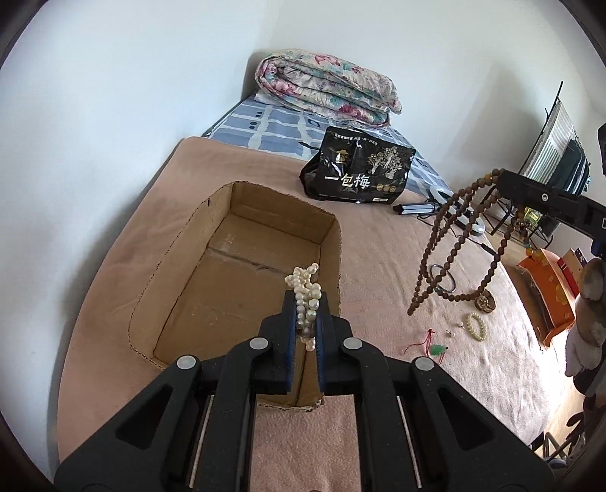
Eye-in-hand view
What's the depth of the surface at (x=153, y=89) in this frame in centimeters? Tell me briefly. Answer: 26.3 centimeters from the camera.
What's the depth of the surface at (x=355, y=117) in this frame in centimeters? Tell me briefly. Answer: 103.7 centimeters from the camera.
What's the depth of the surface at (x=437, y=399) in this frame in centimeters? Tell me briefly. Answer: 4.7 centimeters from the camera.
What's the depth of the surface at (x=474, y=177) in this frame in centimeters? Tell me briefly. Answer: 174.0 centimeters from the camera.
